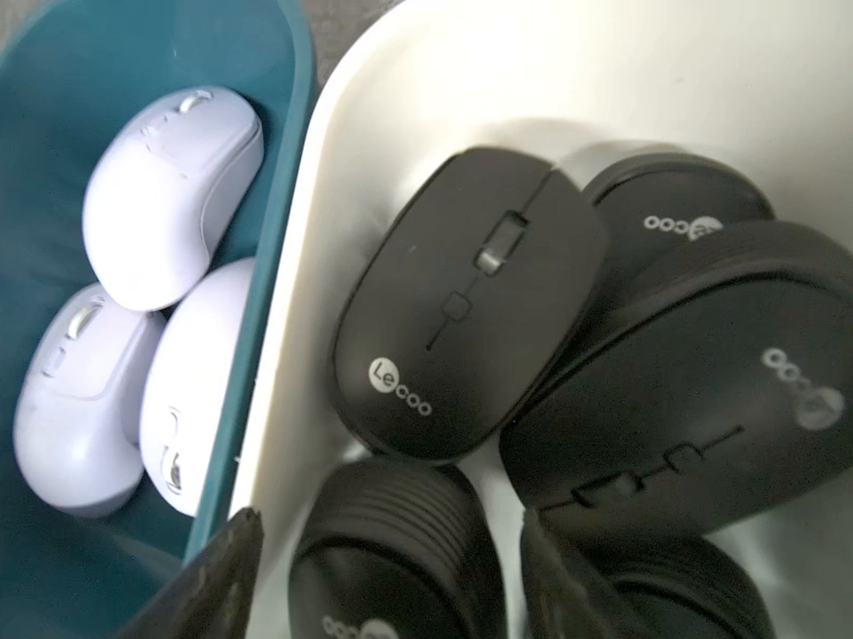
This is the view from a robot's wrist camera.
Keeping the gripper fixed, to line up with it the black mouse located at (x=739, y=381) would have to be pushed in this view to the left.
Side of the gripper the white bin located at (x=785, y=87) is on (as seen in the image): right
Vertical direction in the photo, the black mouse to the white bin located at (x=785, y=87): up.
